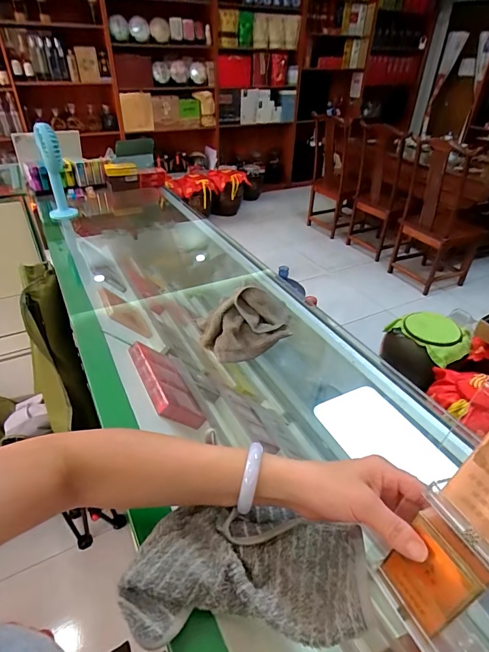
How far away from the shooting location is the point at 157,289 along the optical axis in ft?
3.98

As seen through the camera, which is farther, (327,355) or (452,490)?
(327,355)

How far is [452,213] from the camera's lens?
7.466 ft

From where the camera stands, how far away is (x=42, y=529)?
1247 millimetres

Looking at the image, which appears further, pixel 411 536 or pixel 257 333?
pixel 257 333

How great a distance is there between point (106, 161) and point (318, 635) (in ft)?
3.97

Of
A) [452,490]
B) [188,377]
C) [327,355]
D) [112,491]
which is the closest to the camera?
[452,490]

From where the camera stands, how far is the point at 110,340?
2.109 feet

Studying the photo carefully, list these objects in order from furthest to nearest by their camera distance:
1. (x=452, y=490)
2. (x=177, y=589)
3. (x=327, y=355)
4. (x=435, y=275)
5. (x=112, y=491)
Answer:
(x=435, y=275)
(x=327, y=355)
(x=112, y=491)
(x=177, y=589)
(x=452, y=490)

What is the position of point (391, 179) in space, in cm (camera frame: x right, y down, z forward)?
(100.6, -100.2, 258.0)

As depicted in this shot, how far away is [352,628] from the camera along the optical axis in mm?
278

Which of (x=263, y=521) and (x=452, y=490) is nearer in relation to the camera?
(x=452, y=490)

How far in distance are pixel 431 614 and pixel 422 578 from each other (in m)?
0.03

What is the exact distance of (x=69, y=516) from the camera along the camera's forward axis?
1263 millimetres

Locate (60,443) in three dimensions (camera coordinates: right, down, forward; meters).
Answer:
(-0.163, 0.104, 0.336)

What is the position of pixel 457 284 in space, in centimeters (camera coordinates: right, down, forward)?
(142.3, -27.6, 252.3)

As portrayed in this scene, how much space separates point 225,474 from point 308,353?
1371 millimetres

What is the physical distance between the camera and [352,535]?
0.33 meters

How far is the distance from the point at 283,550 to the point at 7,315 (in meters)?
1.19

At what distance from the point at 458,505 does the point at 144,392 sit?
53.8 cm

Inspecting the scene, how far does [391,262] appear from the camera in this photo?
2.73 m

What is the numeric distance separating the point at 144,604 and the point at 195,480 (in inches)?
3.92

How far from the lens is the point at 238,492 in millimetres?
329
